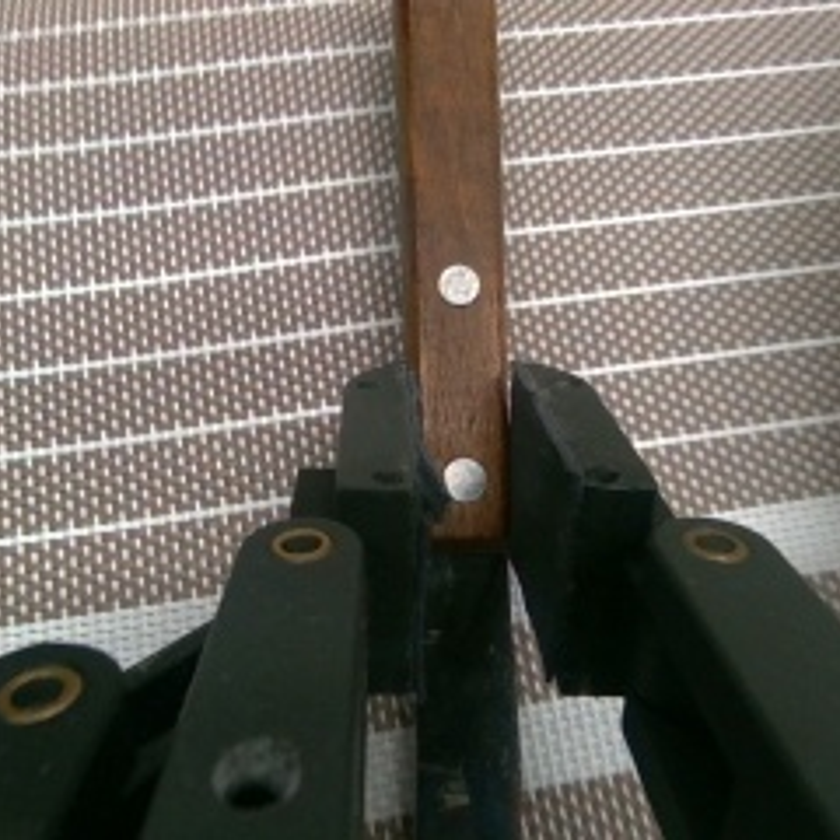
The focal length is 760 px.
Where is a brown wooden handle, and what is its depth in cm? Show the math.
Location: (470, 239)
Endpoints: (408, 274), (502, 271)
Apparent size = √((502 − 408)² + (274 − 271)²) = 94 px
Physical size ≈ 1.2 cm
Distance from the camera = focal length × physical size / apparent size = 760 × 1.2 / 94 = 9.7 cm
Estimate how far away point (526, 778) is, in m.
0.106
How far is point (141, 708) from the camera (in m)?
0.061
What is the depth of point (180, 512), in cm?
11.5
